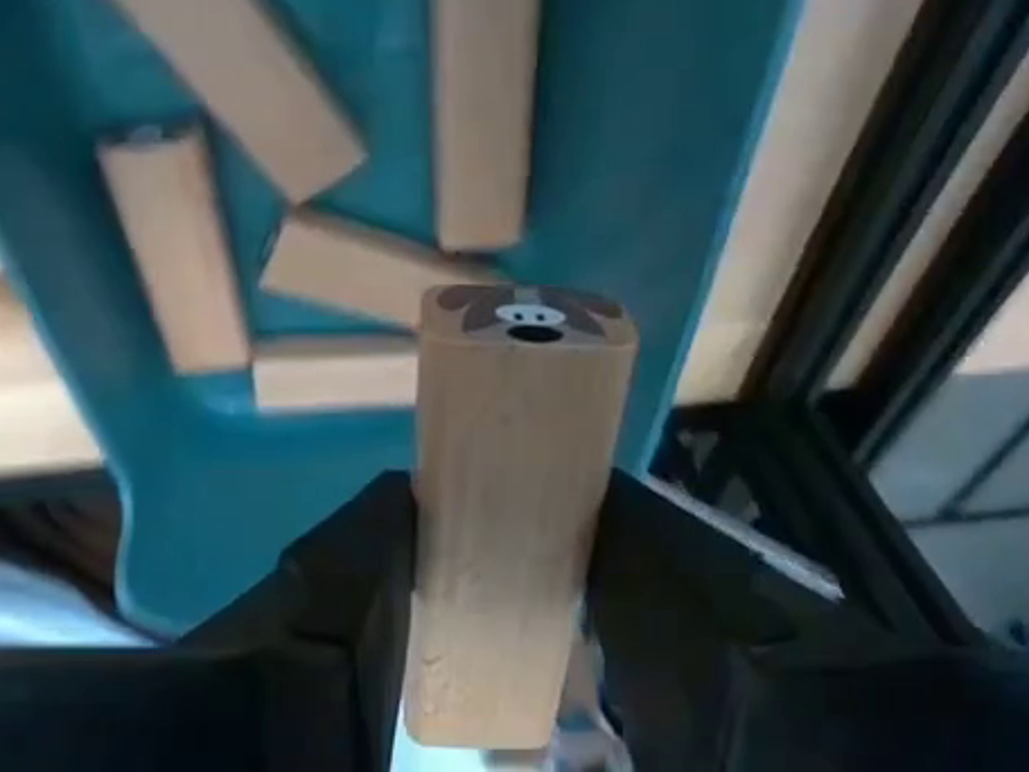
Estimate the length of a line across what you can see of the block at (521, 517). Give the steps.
Real size ≈ 2.1 cm
Endpoints: (417, 512), (591, 521)
Size in the image = √((591 − 417)² + (521 − 512)²) = 174 px
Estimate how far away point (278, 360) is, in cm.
22.7
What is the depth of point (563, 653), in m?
0.10
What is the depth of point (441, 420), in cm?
8.4
